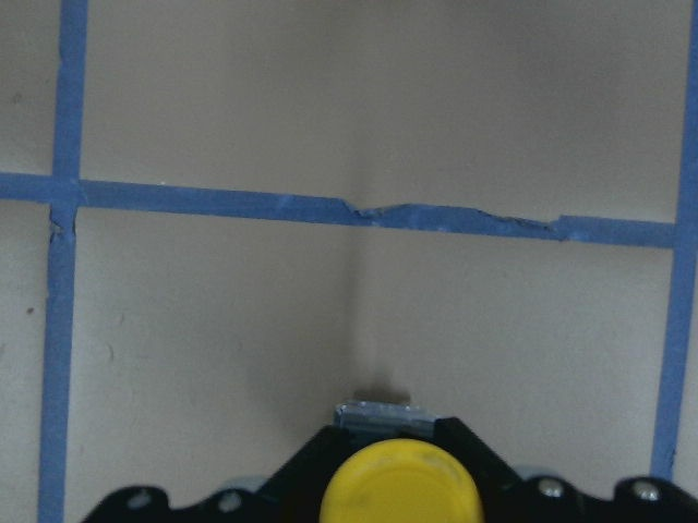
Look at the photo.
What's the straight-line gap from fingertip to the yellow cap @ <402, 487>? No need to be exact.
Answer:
Around 4 cm to the yellow cap @ <402, 487>.
